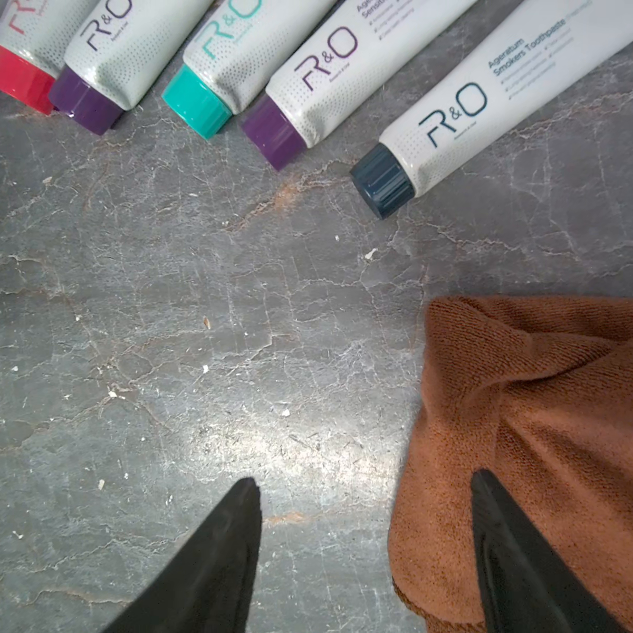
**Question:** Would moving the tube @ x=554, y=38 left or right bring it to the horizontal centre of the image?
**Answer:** left

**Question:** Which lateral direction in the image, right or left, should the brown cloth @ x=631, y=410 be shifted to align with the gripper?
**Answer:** left

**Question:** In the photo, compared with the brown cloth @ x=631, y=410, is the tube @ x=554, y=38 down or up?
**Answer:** up

